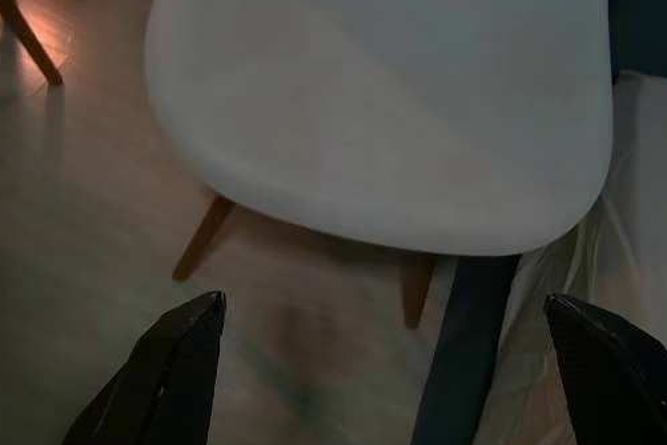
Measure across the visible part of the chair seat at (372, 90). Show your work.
Real span ≈ 46.3 cm
Edges: (149, 90), (610, 90)
Apparent span = 610 − 149 = 461 px
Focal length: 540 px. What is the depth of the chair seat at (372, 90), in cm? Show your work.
Depth = focal length × real span / apparent span = 540 × 46.3 / 461 = 54.2 cm
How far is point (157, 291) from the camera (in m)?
0.83
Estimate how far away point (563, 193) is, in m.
0.51
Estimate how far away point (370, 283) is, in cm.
91.7
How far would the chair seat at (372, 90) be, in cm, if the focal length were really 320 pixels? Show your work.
Depth = focal length × real span / apparent span = 320 × 46.3 / 461 = 32.1 cm
